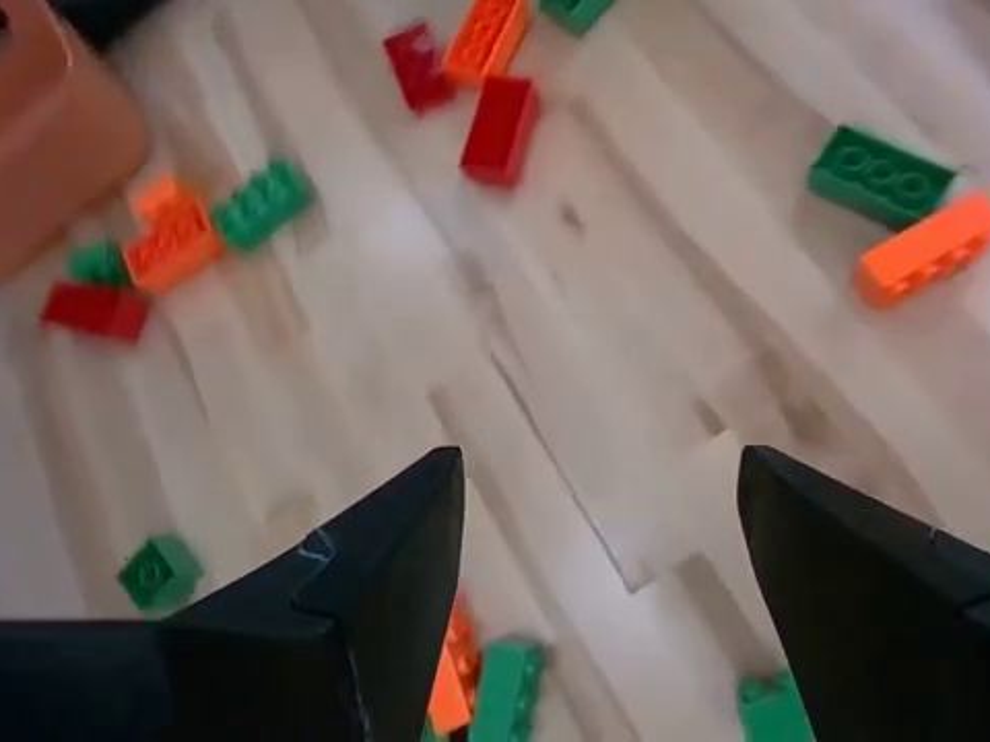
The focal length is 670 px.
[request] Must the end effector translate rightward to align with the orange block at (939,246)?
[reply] Yes.
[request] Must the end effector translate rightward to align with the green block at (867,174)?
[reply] Yes.
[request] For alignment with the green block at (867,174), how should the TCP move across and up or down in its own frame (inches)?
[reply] 6 in to the right; 1 in up.
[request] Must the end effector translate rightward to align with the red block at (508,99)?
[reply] No.
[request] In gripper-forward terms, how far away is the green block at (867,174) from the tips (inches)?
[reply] 10 in.
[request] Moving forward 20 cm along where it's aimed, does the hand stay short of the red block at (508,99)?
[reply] Yes.
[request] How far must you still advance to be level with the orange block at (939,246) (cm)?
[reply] 22 cm.
